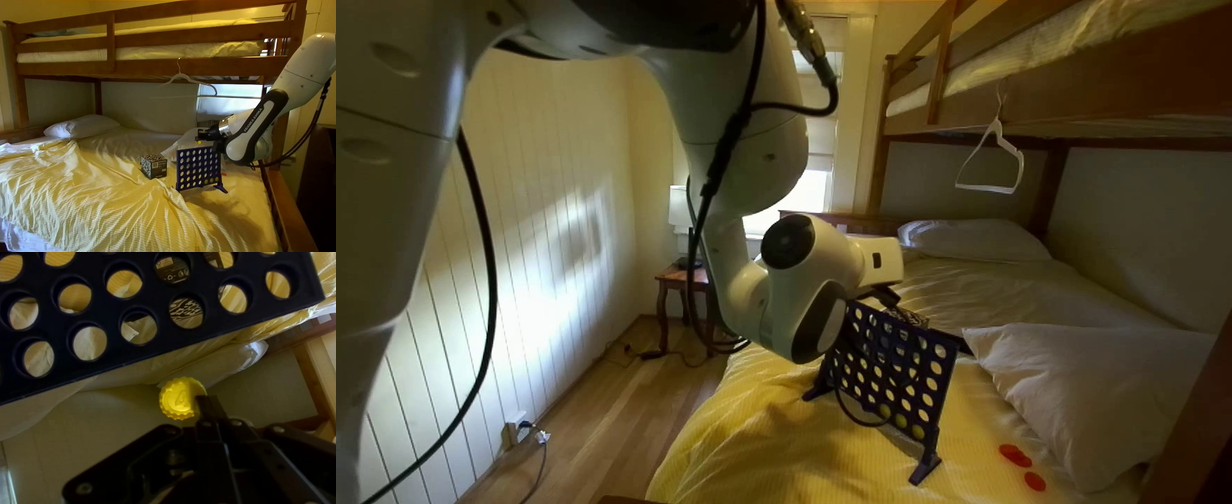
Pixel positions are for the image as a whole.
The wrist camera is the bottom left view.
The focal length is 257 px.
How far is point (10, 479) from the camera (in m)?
1.130
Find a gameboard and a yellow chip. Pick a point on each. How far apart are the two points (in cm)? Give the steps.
Gameboard: at (107, 313), depth ≈ 17.0 cm
Yellow chip: at (179, 399), depth ≈ 17.2 cm
Offset across the image ≈ 7.5 cm
Depth offset = 17.2 - 17.0 = 0.2 cm
Distance = √(offset across the image² + depth offset²) = √(7.5² + 0.2²) = 7.5 cm
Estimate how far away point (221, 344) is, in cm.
130.0
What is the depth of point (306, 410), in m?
1.579
